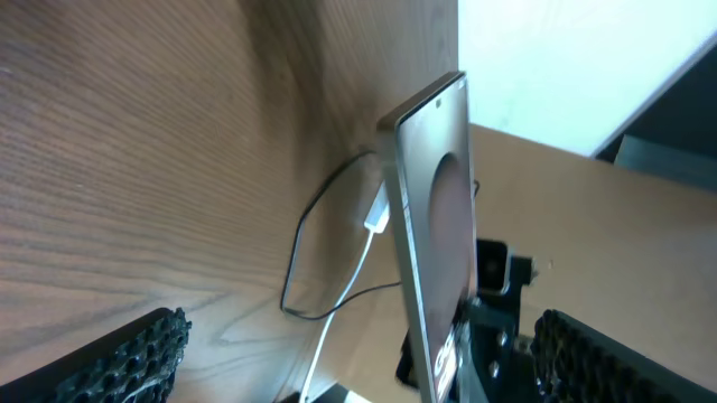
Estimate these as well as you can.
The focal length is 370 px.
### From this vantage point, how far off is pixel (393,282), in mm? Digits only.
993

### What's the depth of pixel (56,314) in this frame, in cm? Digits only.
19.0

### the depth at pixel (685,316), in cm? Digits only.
80.2

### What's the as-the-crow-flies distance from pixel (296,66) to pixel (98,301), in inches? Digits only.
8.3

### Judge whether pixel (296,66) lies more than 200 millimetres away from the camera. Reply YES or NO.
YES

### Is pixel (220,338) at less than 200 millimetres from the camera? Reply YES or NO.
NO

